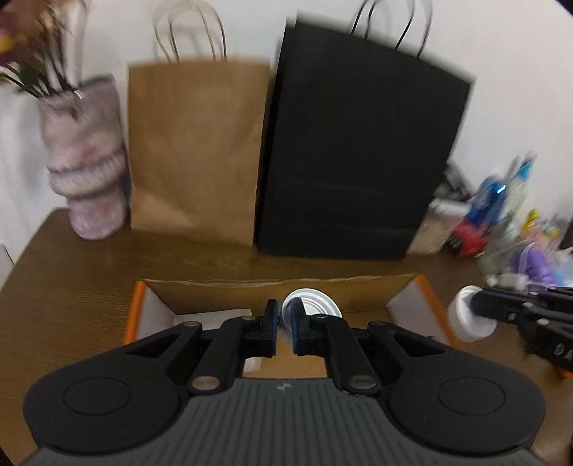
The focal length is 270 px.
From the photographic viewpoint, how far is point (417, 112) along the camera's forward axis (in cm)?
28.5

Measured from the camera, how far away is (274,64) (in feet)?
1.060

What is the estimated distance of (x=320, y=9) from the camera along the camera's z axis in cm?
27.4

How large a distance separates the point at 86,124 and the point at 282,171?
0.271 meters

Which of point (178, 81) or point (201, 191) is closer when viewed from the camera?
point (178, 81)

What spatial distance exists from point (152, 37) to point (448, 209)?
54.1cm

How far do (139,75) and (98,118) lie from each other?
8.4cm

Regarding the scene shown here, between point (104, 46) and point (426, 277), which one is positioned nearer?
point (104, 46)

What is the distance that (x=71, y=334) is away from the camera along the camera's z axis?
237 millimetres

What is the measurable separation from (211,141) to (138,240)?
197 millimetres

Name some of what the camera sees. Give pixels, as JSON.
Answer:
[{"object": "small white ribbed plastic cup", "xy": [310, 303]}]

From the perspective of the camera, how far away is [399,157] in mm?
326

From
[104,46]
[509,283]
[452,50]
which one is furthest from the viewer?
[509,283]

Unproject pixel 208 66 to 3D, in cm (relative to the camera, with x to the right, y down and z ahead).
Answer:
(-9.7, -21.9, 27.9)

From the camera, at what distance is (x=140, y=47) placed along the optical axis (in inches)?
10.92

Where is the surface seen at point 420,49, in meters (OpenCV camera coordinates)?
(0.221, -0.308, 0.312)

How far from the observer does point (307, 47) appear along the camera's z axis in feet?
0.778

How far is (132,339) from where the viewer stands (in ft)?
0.640
